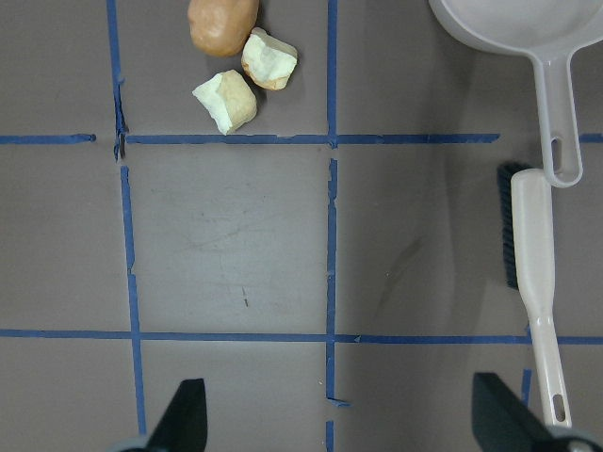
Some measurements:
up-down alignment to the dustpan handle near column 562, row 160, tool frame (inches; count down as positive) = -3.6
fingertip approach offset of the dustpan handle near column 562, row 160 (inches) = 10.4
end effector lateral offset to the dustpan handle near column 562, row 160 (inches; use signs: + is right) = +9.0
